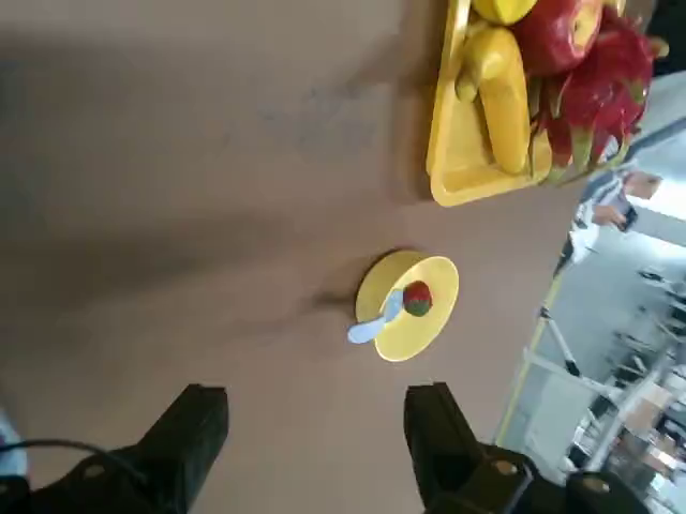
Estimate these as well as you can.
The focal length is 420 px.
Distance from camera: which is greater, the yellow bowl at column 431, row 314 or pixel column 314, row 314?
yellow bowl at column 431, row 314
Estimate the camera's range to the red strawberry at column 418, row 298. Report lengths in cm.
44.3
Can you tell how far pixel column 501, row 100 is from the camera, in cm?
37.4
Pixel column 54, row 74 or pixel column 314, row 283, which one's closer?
pixel column 54, row 74
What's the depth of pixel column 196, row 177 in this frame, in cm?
27.5
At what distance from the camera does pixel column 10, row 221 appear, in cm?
22.3
